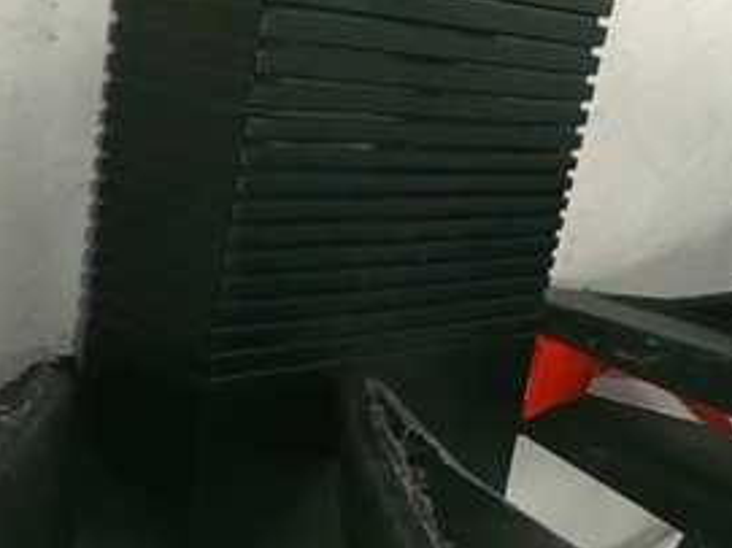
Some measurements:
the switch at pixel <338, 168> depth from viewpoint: 5.4 in.
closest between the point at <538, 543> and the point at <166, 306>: The point at <538, 543>.
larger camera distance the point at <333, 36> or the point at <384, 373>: The point at <384, 373>.
